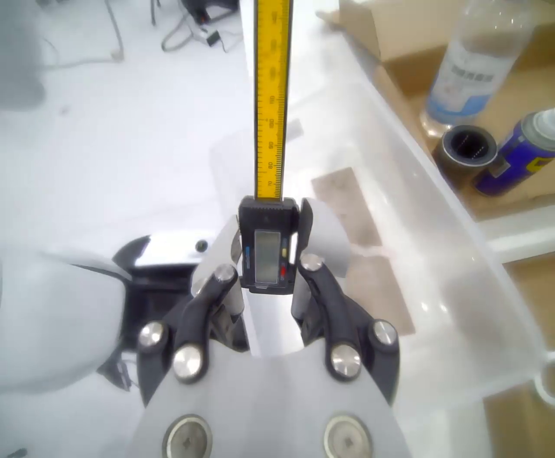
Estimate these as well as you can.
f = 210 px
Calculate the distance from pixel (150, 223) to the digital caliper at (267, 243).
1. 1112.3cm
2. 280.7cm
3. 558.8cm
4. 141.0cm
4
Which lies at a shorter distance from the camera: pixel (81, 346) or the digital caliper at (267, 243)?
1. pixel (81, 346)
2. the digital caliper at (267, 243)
2
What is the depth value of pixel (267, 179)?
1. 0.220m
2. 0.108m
2
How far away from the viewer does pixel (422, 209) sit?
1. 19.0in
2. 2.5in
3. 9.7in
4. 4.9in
3
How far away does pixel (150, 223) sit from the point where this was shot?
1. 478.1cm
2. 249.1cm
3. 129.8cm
3
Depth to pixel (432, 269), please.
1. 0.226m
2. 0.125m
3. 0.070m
1
